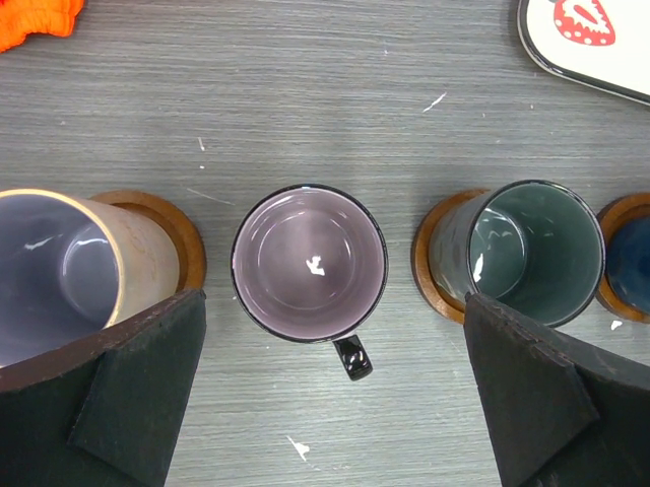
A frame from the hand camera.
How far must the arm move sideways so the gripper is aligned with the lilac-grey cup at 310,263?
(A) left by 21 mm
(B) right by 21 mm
(A) left by 21 mm
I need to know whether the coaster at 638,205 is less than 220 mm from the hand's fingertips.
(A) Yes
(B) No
(B) No
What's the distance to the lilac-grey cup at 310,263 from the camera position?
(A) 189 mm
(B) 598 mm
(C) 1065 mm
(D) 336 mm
(D) 336 mm
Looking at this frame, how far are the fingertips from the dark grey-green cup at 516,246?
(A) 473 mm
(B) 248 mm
(B) 248 mm
